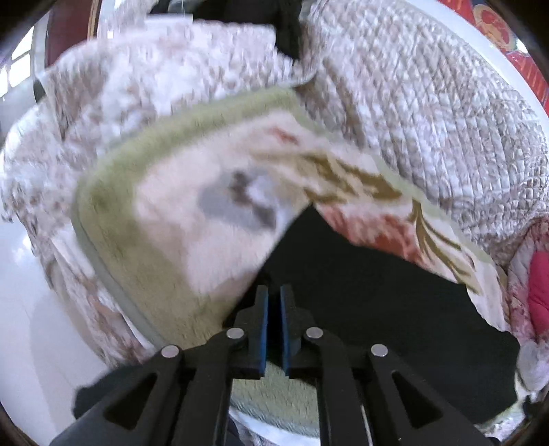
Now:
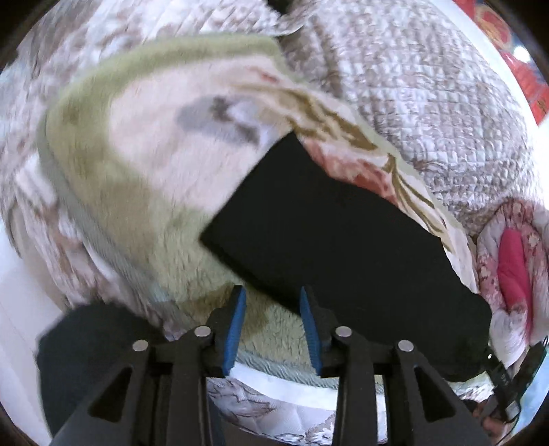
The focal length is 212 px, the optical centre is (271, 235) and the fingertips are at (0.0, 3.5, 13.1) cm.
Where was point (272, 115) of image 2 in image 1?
[289, 189]
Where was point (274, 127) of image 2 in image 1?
[291, 203]
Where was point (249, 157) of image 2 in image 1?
[267, 242]
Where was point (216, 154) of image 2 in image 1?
[236, 242]
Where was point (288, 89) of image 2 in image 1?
[305, 152]
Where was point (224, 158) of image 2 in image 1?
[243, 246]
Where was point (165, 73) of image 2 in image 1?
[184, 149]
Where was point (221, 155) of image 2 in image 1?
[241, 243]
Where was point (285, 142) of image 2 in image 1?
[303, 218]
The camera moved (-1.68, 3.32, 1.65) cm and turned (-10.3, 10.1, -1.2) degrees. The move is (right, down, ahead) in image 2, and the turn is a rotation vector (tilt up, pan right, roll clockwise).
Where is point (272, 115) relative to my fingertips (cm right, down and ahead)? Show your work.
Match in image 1: (289, 189)
Lens distortion: too large to triangulate
Estimated depth: about 18.5 cm
Right of the camera: about 0.1 cm
Down from the camera: about -11.8 cm
Offset = (right, down, depth) - fingertips = (0.1, -11.8, 18.5) - (0.0, 3.5, 13.1) = (0.1, -15.3, 5.4) cm
Is that point where the fingertips would close? no
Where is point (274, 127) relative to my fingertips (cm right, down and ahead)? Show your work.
Match in image 1: (291, 203)
Lens distortion: too large to triangulate
Estimated depth: about 17.8 cm
Right of the camera: about 0.3 cm
Down from the camera: about -10.0 cm
Offset = (right, down, depth) - fingertips = (0.3, -10.0, 17.8) - (0.0, 3.5, 13.1) = (0.3, -13.5, 4.7) cm
Is that point where the fingertips would close? no
